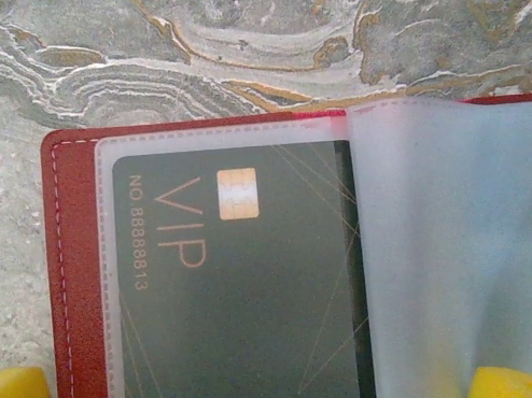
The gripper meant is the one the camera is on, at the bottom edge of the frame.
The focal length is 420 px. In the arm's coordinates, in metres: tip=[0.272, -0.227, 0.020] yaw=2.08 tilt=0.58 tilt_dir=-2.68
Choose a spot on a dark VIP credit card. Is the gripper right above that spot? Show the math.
Dark VIP credit card: at (246, 341)
Where the gripper would land: (256, 390)
Error right in the picture ≈ -0.002 m
Error up in the picture ≈ 0.010 m
Picture right, in the arm's axes = (cos(yaw), sin(yaw)) = (cos(2.08), sin(2.08)) = (-0.487, 0.873)
Picture up, in the arm's axes = (-sin(yaw), cos(yaw)) = (-0.873, -0.487)
Move = error right × picture right + error up × picture up = -0.002 × (-0.487, 0.873) + 0.010 × (-0.873, -0.487) = (-0.008, -0.007) m
New position = tip + move = (0.272, -0.227) + (-0.008, -0.007) = (0.264, -0.234) m
Distance to move = √((-0.008)² + (-0.007)²) = 0.011 m
Lined up (within 0.02 m)? 0.011 < 0.02, so yes
